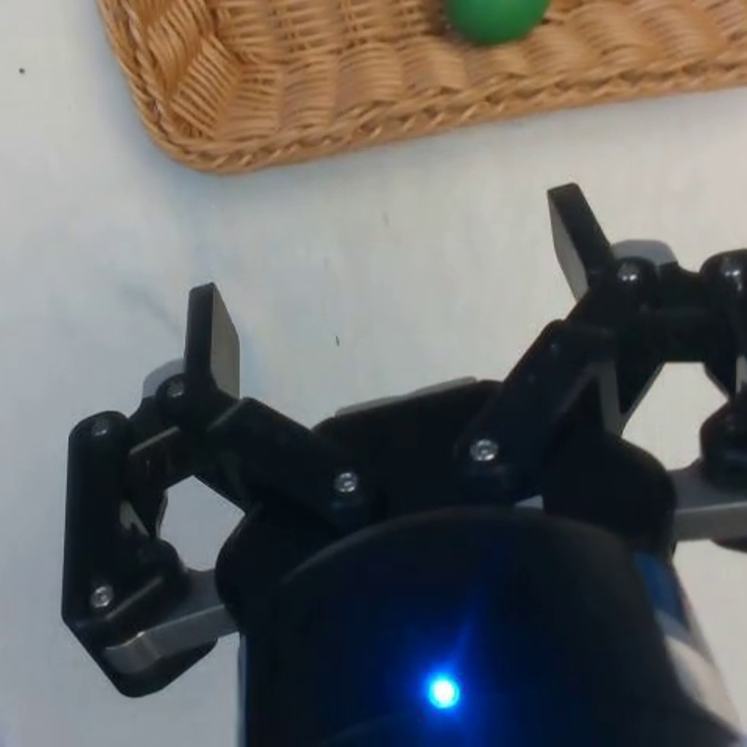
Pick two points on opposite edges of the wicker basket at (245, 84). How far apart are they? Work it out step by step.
Real span: about 23.3 cm
Edge pixels: (131, 86), (724, 86)
Apparent span = 724 - 131 = 593 px
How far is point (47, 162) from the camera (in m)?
0.472
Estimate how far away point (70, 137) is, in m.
0.465
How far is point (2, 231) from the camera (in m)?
0.490
